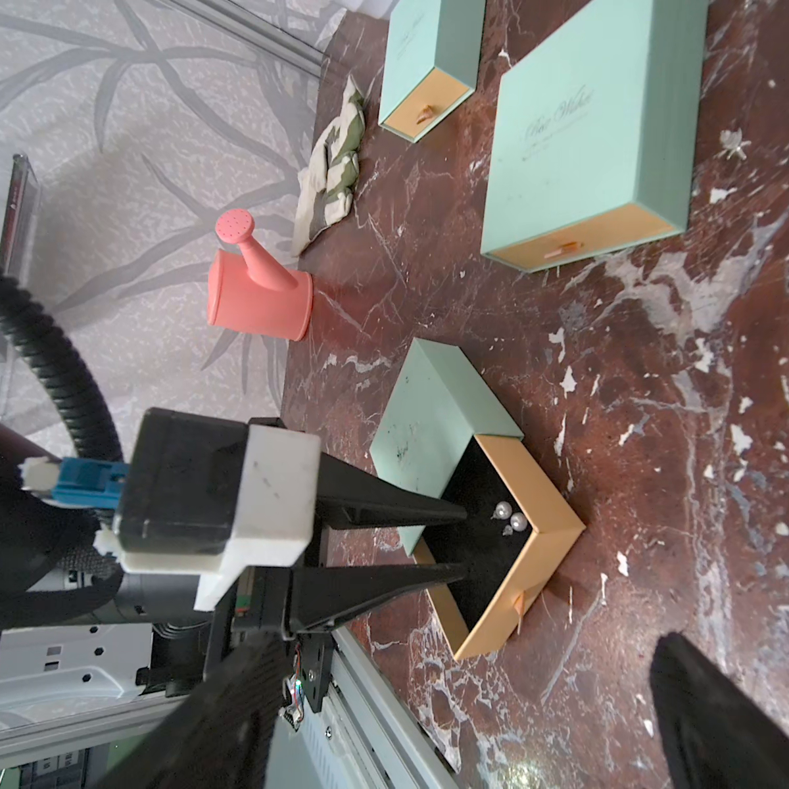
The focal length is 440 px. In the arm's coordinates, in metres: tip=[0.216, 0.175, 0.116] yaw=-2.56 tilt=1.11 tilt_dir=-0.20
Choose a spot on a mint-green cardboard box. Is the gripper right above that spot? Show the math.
Mint-green cardboard box: at (443, 406)
Where the gripper would land: (720, 595)
Error right in the picture ≈ -0.121 m
Error up in the picture ≈ 0.077 m
Picture right, in the arm's axes = (cos(yaw), sin(yaw)) = (cos(-2.56), sin(-2.56)) = (-0.836, -0.549)
Picture up, in the arm's axes = (-sin(yaw), cos(yaw)) = (0.549, -0.836)
Move = error right × picture right + error up × picture up = -0.121 × (-0.836, -0.549) + 0.077 × (0.549, -0.836) = (0.143, 0.002) m
New position = tip + move = (0.216, 0.175) + (0.143, 0.002) = (0.359, 0.177) m
Distance to move = √(0.143² + 0.002²) = 0.143 m
Lined up (within 0.02 m)? 0.143 ≥ 0.02, so no
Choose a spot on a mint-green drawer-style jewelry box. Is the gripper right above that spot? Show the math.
Mint-green drawer-style jewelry box: at (434, 28)
Where the gripper would land: (720, 595)
Error right in the picture ≈ -0.131 m
Error up in the picture ≈ 0.328 m
Picture right, in the arm's axes = (cos(yaw), sin(yaw)) = (cos(-2.56), sin(-2.56)) = (-0.836, -0.549)
Picture up, in the arm's axes = (-sin(yaw), cos(yaw)) = (0.549, -0.836)
Move = error right × picture right + error up × picture up = -0.131 × (-0.836, -0.549) + 0.328 × (0.549, -0.836) = (0.290, -0.202) m
New position = tip + move = (0.216, 0.175) + (0.290, -0.202) = (0.506, -0.027) m
Distance to move = √(0.290² + (-0.202)²) = 0.353 m
Lined up (within 0.02 m)? 0.353 ≥ 0.02, so no
